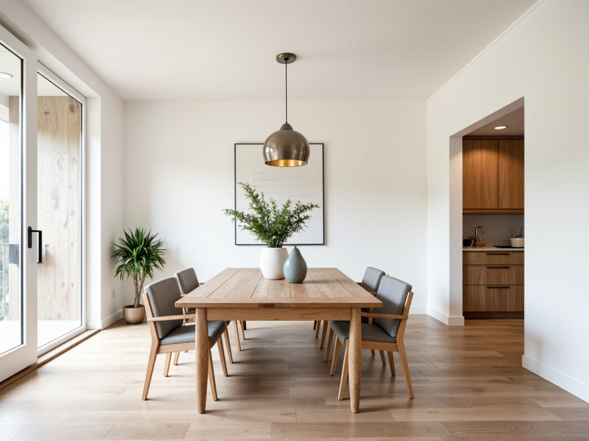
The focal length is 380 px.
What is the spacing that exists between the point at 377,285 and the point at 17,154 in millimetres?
3093

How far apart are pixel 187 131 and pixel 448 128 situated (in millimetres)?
3368

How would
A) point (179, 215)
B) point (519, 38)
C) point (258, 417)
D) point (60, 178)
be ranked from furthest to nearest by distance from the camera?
point (179, 215) → point (60, 178) → point (519, 38) → point (258, 417)

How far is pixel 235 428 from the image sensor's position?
2177mm

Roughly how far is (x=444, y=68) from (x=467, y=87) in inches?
13.0

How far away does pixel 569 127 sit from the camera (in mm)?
2716

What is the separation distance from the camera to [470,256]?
4.93 m

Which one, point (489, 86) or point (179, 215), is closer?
point (489, 86)

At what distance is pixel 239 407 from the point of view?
2434 millimetres

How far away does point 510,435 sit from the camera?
84.7 inches

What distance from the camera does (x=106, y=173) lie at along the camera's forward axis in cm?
457

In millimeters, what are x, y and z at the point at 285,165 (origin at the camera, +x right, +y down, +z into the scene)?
(-85, -517, 3579)

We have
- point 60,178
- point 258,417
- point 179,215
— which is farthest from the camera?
point 179,215

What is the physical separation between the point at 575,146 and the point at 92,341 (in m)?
4.56

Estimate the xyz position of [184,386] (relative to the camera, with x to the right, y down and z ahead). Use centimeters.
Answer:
(-80, 121, 278)

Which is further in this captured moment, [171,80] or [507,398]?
[171,80]

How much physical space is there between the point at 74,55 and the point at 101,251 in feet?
6.90

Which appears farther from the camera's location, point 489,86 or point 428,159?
point 428,159

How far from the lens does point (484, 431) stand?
2186 mm

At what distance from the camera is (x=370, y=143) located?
533 cm

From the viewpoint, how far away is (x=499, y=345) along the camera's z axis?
3.84m

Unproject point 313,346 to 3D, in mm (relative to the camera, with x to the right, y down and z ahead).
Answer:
(179, 1225, 3737)

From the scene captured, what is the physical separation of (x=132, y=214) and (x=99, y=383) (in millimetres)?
2797
